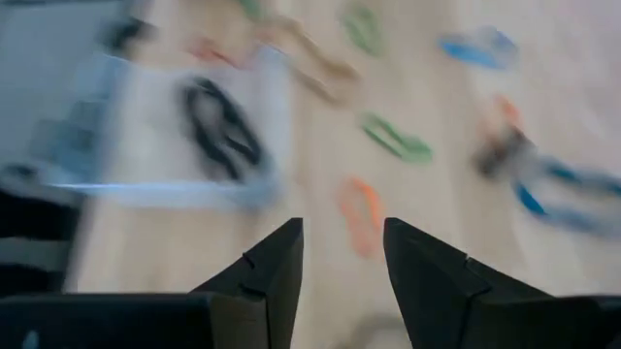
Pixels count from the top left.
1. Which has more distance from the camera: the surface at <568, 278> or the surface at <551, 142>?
the surface at <551, 142>
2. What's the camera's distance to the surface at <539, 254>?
10.5 inches
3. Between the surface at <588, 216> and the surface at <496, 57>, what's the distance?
7.4 inches
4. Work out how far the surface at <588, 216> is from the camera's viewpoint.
10.7 inches
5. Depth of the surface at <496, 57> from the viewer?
13.7 inches
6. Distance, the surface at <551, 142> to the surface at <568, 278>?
5.0 inches
